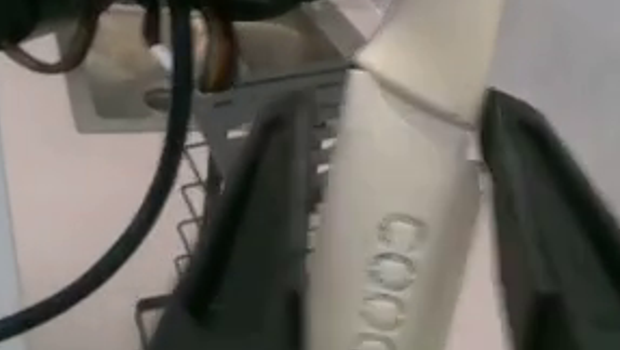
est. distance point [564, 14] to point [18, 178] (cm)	61.1
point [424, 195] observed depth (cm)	10.6
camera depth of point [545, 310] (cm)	8.3
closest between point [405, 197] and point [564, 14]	point [405, 197]
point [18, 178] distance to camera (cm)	64.5
